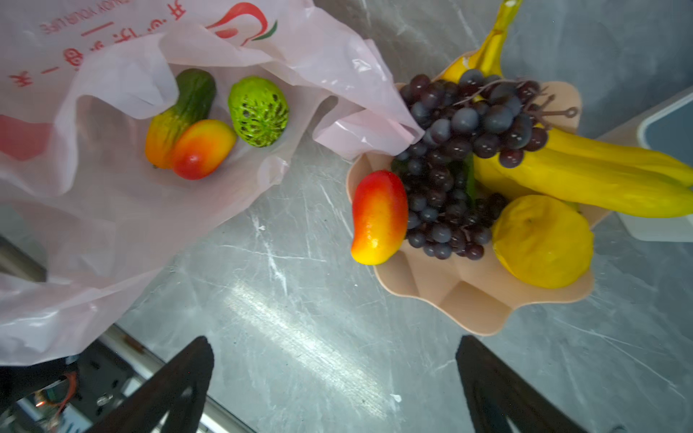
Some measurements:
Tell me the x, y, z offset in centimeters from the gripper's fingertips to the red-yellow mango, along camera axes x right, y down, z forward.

(-16.1, -12.0, 19.1)

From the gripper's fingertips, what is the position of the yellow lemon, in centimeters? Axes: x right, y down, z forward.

(16.8, -2.7, 10.4)

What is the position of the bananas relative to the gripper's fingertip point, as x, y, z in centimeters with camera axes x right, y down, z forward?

(19.9, -7.7, 10.1)

